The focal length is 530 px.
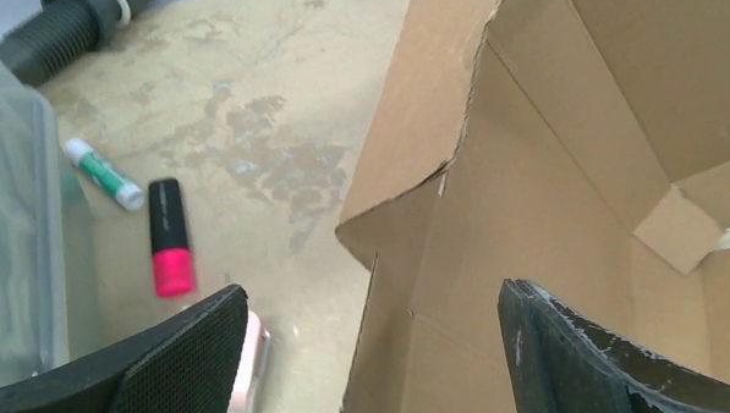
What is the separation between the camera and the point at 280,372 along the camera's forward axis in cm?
38.7

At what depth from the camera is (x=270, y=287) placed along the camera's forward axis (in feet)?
1.380

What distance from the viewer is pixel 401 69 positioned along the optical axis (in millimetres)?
206

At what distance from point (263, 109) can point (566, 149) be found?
288 millimetres

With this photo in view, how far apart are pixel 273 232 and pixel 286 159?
7.6 cm

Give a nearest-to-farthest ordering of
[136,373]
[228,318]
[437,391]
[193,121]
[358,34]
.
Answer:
[136,373] < [228,318] < [437,391] < [193,121] < [358,34]

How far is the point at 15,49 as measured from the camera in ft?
1.571

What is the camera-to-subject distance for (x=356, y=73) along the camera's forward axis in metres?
0.549

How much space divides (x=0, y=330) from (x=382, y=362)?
0.177 meters

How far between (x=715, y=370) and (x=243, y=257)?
38.9 centimetres

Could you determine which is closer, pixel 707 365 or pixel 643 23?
pixel 643 23

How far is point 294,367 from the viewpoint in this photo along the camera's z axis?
0.389 m

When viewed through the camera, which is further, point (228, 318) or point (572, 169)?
point (572, 169)

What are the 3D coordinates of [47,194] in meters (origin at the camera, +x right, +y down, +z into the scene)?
(-0.185, -0.007, 0.323)

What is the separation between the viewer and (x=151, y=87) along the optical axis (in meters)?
0.523

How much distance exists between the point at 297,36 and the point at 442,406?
453mm

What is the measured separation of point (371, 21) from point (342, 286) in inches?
12.74

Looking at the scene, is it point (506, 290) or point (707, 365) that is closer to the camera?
point (506, 290)

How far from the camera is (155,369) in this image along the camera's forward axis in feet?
0.305

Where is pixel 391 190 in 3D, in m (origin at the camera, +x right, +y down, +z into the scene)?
(0.008, -0.005, 0.159)

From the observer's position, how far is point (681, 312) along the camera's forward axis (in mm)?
424

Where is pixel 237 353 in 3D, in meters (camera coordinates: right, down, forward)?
(-0.032, 0.037, 0.136)

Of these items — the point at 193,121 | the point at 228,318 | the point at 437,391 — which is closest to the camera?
the point at 228,318
